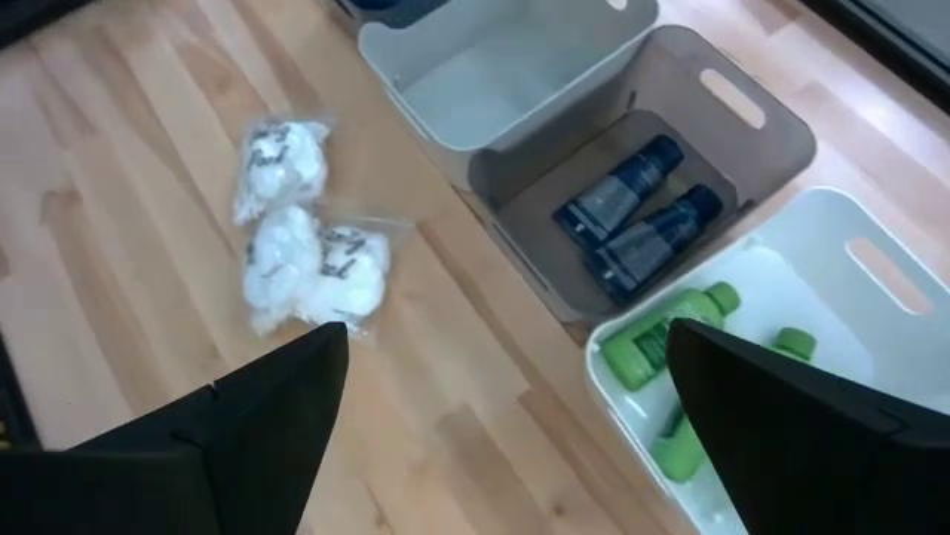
The hand-frame displacement from the fingertips to the green bottle at [634, 348] is 9.5 centimeters right, 10.7 centimeters down and 18.3 centimeters forward.
